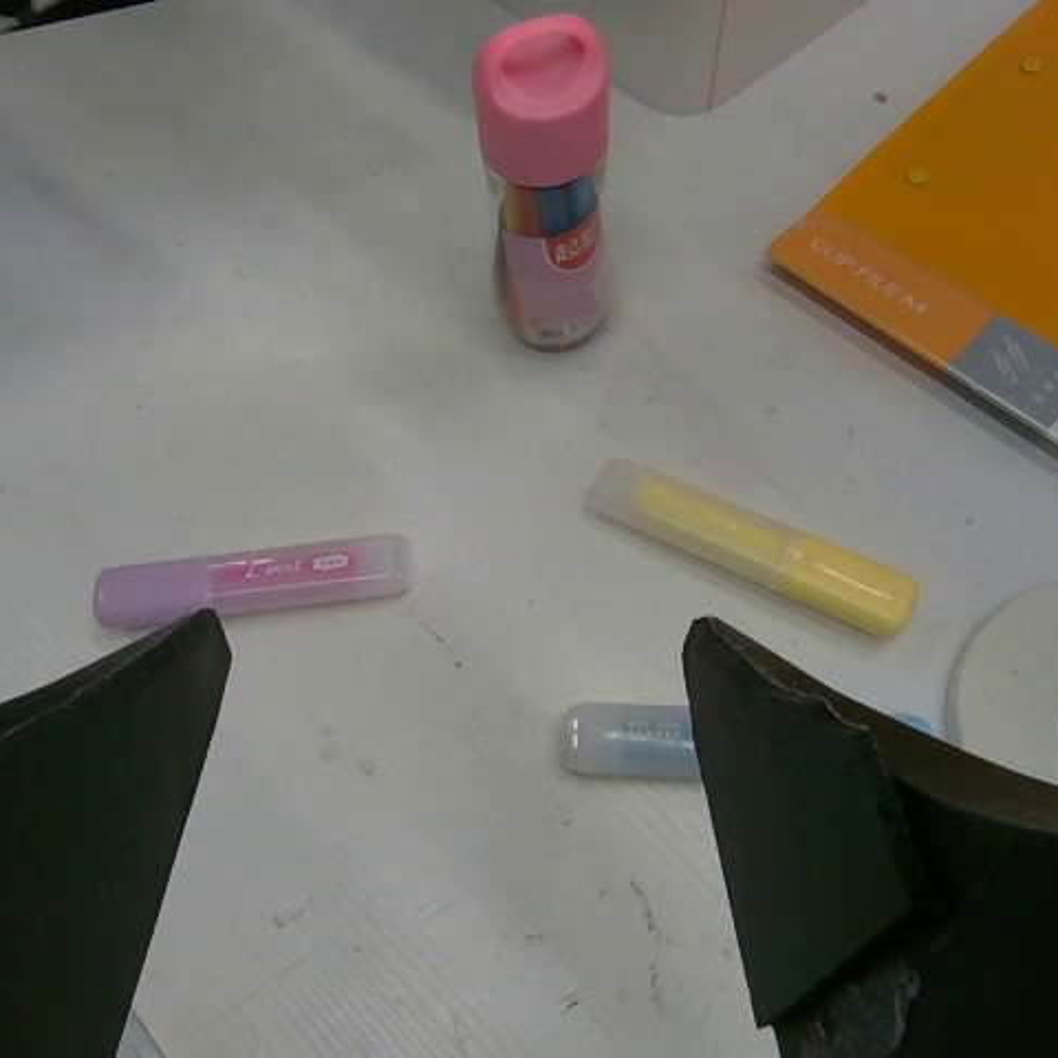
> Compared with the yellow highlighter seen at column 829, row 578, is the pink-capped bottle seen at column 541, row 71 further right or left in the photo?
left
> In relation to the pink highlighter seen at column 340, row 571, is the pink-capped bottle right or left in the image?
right
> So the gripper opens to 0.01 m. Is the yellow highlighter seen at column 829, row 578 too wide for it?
yes
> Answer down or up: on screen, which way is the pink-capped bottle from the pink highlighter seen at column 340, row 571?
up
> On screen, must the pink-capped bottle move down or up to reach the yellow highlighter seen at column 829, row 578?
down
